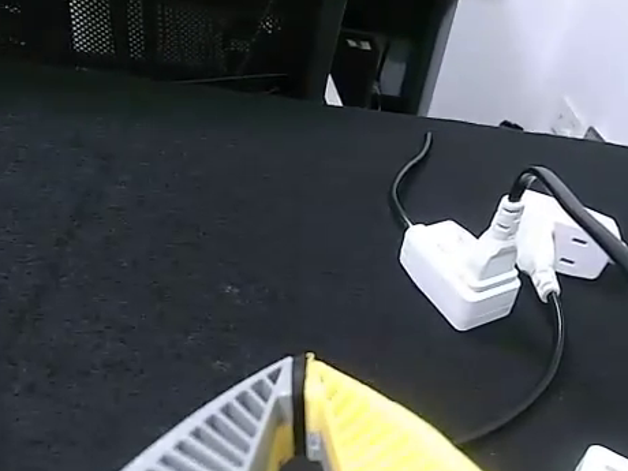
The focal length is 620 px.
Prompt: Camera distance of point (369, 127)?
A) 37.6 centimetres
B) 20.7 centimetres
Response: A) 37.6 centimetres

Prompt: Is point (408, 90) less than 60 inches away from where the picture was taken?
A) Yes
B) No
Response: B) No

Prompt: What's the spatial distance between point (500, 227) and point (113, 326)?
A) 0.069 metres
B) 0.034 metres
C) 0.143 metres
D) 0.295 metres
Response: C) 0.143 metres

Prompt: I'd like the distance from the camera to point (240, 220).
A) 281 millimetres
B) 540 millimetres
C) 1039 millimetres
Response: A) 281 millimetres

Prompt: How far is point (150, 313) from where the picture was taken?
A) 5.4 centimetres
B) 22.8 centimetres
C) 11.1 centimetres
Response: B) 22.8 centimetres

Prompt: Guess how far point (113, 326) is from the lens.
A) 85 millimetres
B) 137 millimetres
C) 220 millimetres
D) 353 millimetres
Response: C) 220 millimetres

